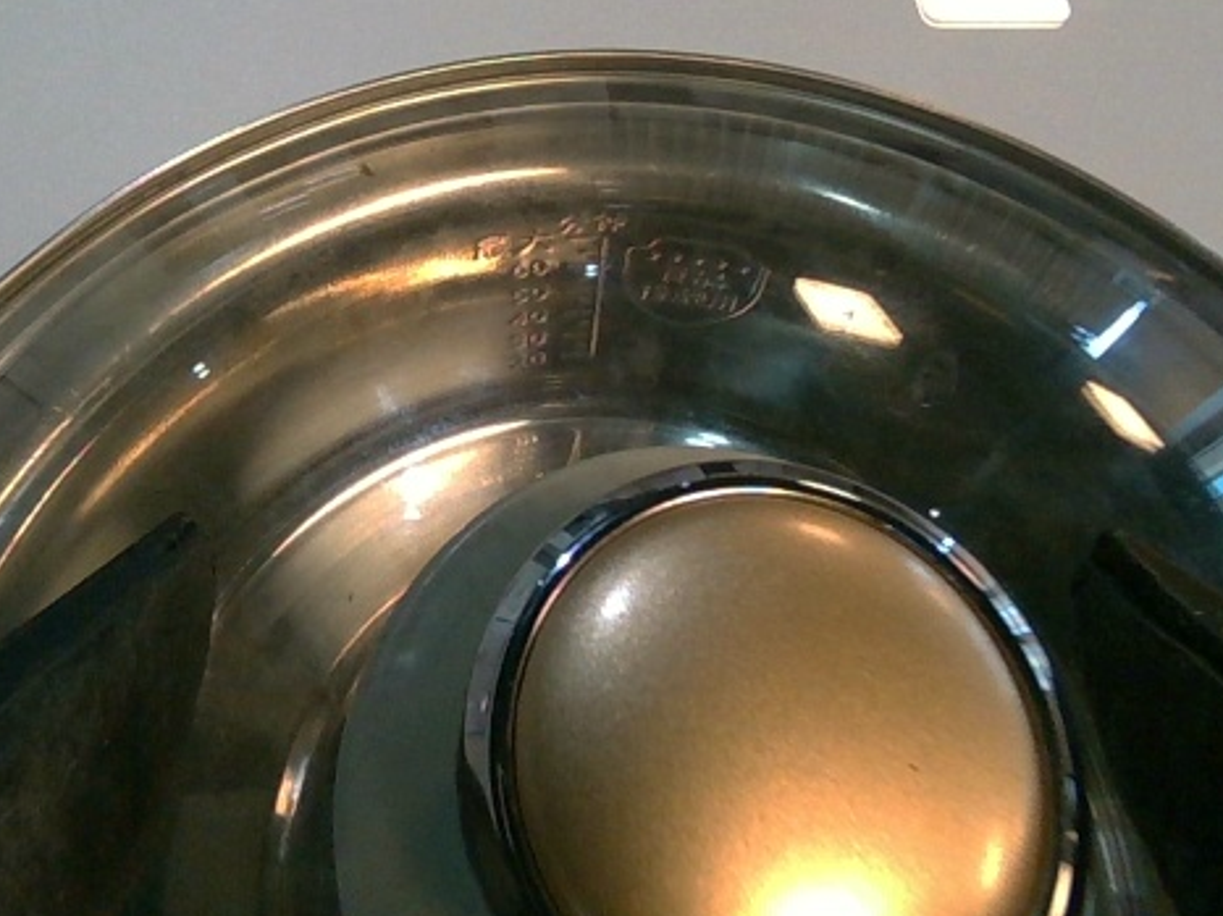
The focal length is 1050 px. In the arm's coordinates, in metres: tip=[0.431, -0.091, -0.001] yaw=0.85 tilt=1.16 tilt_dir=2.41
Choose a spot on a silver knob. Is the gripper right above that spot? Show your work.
Silver knob: at (783, 730)
Going straight down, the gripper lands at: (635, 558)
Offset right in the picture ≈ 0.007 m
Offset up in the picture ≈ -0.022 m
Picture right, in the arm's axes = (cos(yaw), sin(yaw)) = (cos(0.85), sin(0.85)) = (0.660, 0.751)
Picture up, in the arm's axes = (-sin(yaw), cos(yaw)) = (-0.751, 0.660)
Move = offset right · picture right + offset up · picture up = 0.007 · (0.660, 0.751) + (-0.022) · (-0.751, 0.660) = (0.021, -0.009) m
Target = tip + move = (0.431, -0.091) + (0.021, -0.009) = (0.452, -0.100) m
Distance to move = √(0.021² + (-0.009)²) = 0.023 m
Lined up (within 0.02 m)? 0.023 ≥ 0.02, so no
